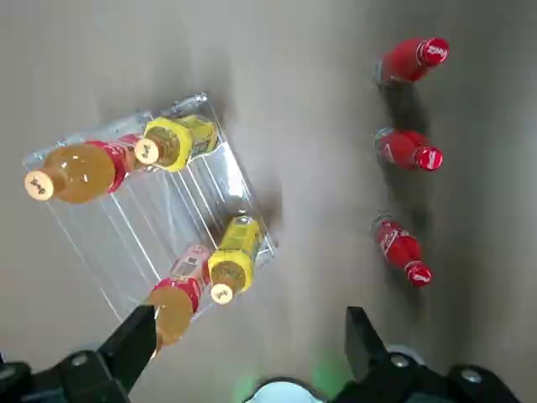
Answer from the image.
In end-effector terms, how much left/right and up/down until the tool tip points at the red cap at [433, 50]? A rough figure will do. Write numbers in words.
Right: eighteen centimetres; up: nineteen centimetres.
